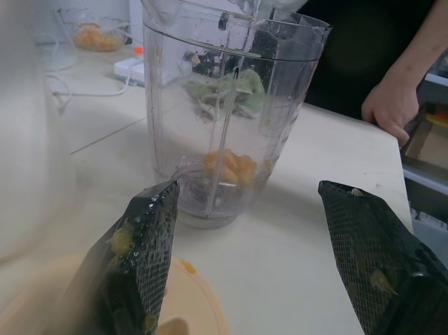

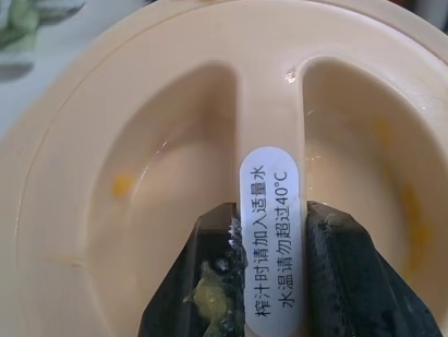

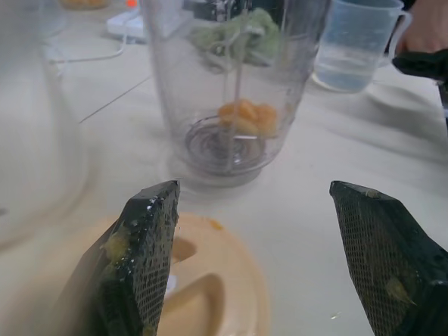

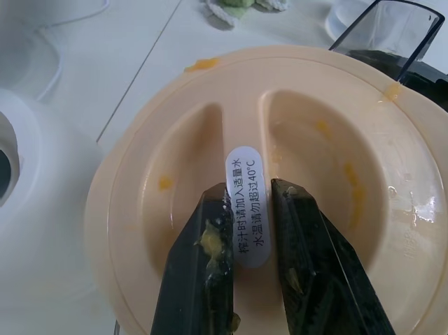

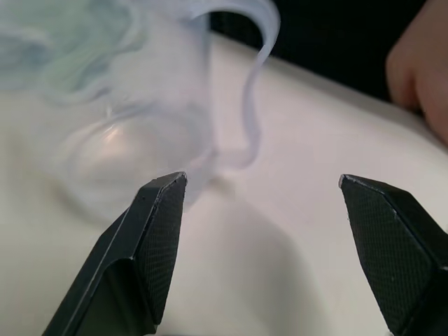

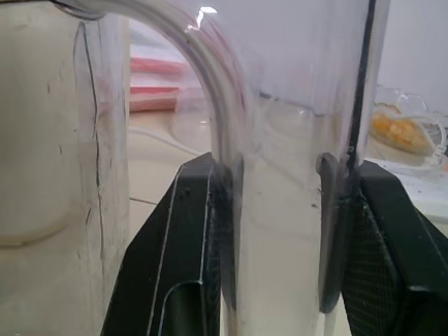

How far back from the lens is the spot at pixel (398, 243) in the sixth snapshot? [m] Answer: 0.063 m
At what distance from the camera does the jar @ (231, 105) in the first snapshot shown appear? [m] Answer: 0.161 m
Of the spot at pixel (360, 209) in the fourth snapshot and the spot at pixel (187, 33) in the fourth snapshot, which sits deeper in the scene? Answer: The spot at pixel (187, 33) in the fourth snapshot
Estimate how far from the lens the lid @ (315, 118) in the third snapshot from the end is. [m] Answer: 0.110 m
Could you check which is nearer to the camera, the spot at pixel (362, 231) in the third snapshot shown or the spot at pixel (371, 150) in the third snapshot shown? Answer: The spot at pixel (362, 231) in the third snapshot shown
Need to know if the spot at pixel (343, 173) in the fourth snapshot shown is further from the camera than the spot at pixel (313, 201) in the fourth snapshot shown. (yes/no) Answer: Yes
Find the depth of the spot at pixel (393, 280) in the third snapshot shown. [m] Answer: 0.064 m
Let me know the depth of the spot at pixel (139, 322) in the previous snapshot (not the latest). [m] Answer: 0.062 m
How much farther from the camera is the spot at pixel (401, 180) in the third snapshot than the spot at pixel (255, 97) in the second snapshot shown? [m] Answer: 0.172 m
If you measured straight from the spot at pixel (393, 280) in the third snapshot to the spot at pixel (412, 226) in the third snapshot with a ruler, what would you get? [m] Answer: 0.013 m
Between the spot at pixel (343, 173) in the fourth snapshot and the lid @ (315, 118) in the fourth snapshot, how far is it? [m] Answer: 0.025 m
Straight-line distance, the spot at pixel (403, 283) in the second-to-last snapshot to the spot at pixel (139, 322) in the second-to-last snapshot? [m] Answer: 0.062 m
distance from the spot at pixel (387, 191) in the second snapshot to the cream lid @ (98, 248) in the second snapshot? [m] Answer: 0.078 m
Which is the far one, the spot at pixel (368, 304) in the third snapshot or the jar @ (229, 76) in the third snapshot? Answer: The jar @ (229, 76) in the third snapshot
